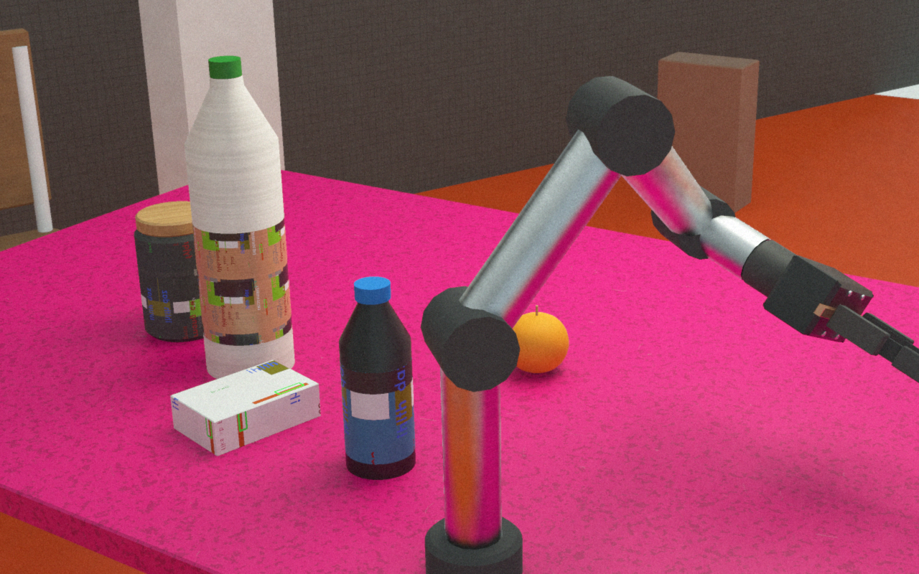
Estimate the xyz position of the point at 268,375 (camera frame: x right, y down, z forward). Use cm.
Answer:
(-17.7, 8.3, 124.7)

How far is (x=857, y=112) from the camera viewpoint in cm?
518.4

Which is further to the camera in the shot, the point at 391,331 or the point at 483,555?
the point at 391,331

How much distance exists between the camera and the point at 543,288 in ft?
5.028

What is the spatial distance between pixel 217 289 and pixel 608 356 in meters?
0.394

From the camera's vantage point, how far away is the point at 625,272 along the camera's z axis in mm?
1574

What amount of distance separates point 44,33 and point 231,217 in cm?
250.4

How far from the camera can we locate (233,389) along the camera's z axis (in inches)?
48.04

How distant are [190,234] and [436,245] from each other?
0.391 m

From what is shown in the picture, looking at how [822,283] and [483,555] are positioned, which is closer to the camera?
[483,555]

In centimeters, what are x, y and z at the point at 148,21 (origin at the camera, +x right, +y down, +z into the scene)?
(-63.5, -54.1, 273.4)

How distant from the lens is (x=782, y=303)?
1072 mm

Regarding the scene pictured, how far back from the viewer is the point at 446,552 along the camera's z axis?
3.147 ft

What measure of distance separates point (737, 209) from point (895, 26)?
1808 mm

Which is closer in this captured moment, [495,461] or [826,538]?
[495,461]

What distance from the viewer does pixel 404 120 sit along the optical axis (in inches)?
166.34

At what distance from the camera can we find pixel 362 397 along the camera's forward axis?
1103 millimetres
